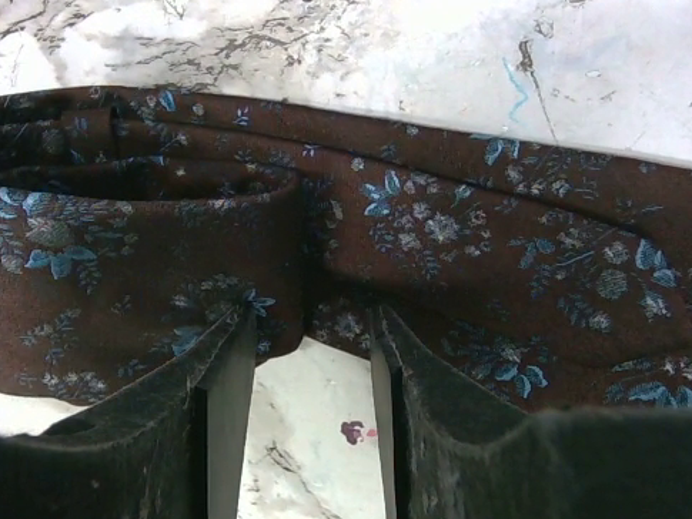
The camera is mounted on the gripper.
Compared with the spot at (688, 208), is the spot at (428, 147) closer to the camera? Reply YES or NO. NO
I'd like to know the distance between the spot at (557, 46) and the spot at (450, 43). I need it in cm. around 2.4 cm
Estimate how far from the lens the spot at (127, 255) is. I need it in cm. around 12.6 cm
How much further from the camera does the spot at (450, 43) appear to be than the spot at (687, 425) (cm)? around 9.7 cm
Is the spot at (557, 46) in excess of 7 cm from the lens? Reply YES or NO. YES
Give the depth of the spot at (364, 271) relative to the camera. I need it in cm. around 14.6 cm
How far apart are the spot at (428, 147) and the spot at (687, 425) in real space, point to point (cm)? around 10.8 cm
